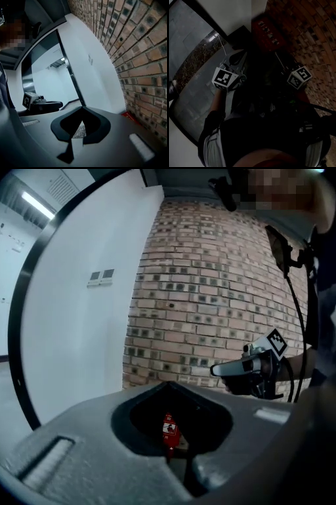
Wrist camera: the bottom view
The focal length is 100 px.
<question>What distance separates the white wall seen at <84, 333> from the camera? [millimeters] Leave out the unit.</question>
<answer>431</answer>
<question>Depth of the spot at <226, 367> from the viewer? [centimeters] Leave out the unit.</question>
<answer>18.0</answer>
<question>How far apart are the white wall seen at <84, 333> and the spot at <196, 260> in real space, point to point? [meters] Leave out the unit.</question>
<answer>0.798</answer>
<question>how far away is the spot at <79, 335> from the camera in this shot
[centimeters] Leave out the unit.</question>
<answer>41.7</answer>
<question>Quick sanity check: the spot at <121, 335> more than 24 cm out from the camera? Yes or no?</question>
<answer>Yes</answer>
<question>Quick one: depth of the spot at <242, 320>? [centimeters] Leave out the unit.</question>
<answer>50.9</answer>
